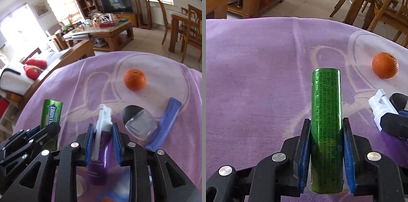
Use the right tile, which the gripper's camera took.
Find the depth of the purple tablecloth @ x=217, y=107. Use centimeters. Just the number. 12.7
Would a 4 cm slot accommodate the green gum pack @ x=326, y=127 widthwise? yes
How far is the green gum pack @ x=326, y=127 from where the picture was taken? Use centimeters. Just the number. 10.3
